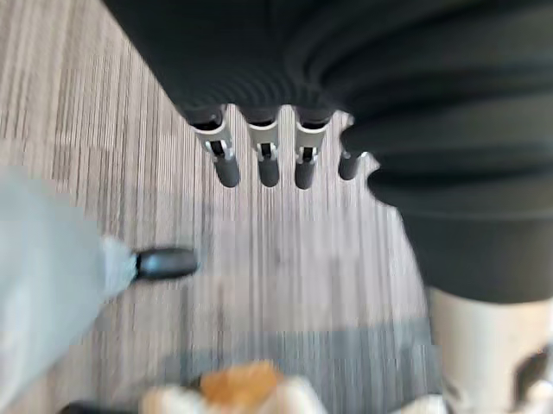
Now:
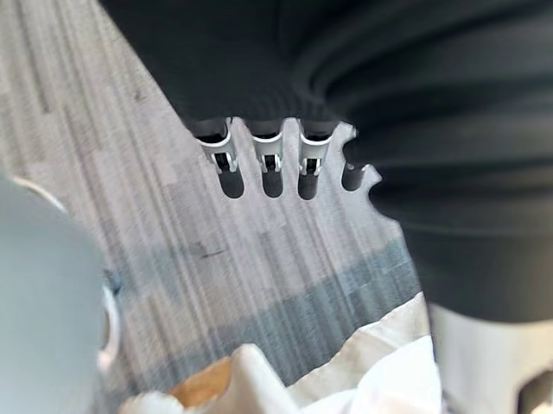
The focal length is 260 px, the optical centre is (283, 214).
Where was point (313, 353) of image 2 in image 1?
[347, 390]
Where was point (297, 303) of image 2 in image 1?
[346, 337]
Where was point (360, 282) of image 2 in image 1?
[415, 341]
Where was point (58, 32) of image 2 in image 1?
hidden
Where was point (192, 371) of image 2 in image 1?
[234, 363]
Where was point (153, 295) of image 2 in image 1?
[223, 281]
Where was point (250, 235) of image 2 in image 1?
[322, 256]
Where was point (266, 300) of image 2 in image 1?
[318, 322]
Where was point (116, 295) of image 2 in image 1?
[194, 270]
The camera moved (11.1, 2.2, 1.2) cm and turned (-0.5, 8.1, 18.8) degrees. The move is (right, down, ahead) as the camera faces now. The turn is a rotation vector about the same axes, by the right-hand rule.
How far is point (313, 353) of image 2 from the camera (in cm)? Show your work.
Same point in image 1: (347, 390)
Lens distortion: small
Without the rotation = (347, 390) rotated by (0.5, -8.1, -18.8) degrees = (360, 357)
Shift in x = 360 − 313 = 47 px
Pixels from centre = 360 − 283 = 77 px
Depth = (focal length × move right − pixels from centre × move ahead) / shift = (260 × 11.1 − 77 × 1.2) / 47 = (2886 − 92.4) / 47 = 2793.6 / 47 = 59.4 cm
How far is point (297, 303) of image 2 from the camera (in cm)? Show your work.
Same point in image 1: (346, 337)
Lens distortion: small
Without the rotation = (346, 337) rotated by (0.5, -8.1, -18.8) degrees = (343, 310)
Shift in x = 343 − 297 = 46 px
Pixels from centre = 343 − 283 = 60 px
Depth = (focal length × move right − pixels from centre × move ahead) / shift = (260 × 11.1 − 60 × 1.2) / 46 = (2886 − 72) / 46 = 2814 / 46 = 61.2 cm
